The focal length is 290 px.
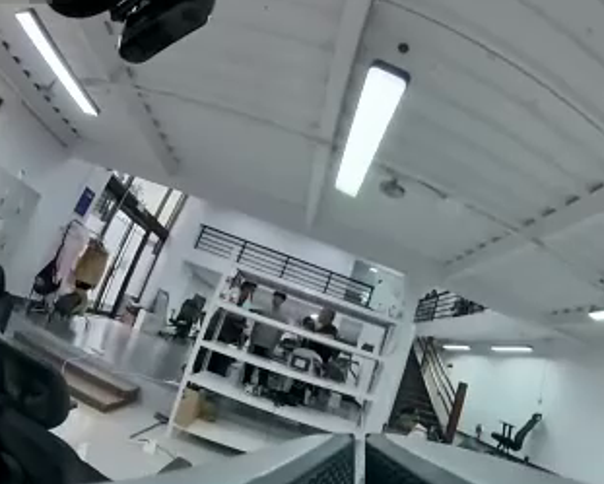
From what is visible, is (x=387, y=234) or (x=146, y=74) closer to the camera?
(x=146, y=74)

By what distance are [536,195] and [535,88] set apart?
39.83 inches

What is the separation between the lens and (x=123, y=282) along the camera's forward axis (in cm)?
740.6

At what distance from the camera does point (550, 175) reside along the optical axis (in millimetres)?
1692

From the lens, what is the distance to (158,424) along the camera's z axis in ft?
8.984

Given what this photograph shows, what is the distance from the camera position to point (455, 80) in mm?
1503

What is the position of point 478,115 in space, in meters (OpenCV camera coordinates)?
(1.079, -0.842, 1.629)

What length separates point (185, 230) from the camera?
8707mm

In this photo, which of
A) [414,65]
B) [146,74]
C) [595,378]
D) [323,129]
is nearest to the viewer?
[414,65]

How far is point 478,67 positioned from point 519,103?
0.339 m

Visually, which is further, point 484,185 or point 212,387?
point 212,387

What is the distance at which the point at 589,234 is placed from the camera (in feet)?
6.227

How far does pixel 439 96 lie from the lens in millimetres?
1645

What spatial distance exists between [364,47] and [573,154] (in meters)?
1.498

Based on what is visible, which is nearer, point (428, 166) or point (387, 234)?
point (428, 166)

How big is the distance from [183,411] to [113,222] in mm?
5502

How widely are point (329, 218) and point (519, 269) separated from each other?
2.469 m

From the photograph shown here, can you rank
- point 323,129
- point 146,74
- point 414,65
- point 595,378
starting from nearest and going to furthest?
point 414,65, point 323,129, point 146,74, point 595,378

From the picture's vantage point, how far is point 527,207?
2.081 m

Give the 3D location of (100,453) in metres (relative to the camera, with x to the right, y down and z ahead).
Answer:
(-1.714, 1.599, 1.849)

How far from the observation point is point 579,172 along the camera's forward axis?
1.515 metres

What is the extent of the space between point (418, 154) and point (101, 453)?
349.5cm

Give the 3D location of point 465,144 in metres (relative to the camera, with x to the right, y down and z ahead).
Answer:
(1.129, -0.729, 1.889)
